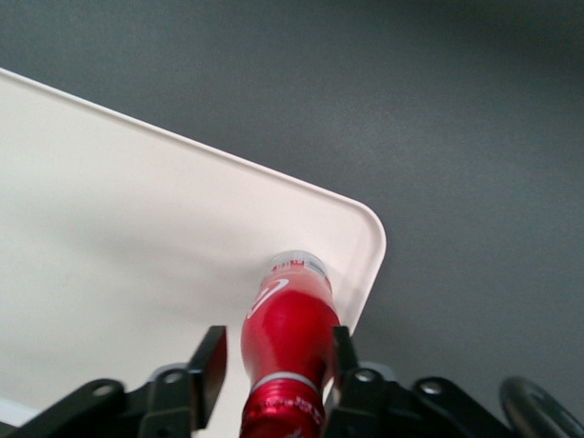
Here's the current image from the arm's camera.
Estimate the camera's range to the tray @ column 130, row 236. approximately 11.3 in
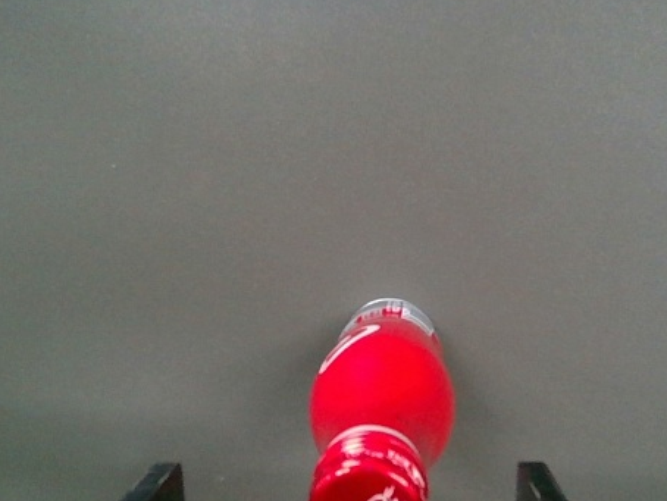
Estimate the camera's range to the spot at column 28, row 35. approximately 12.2 in
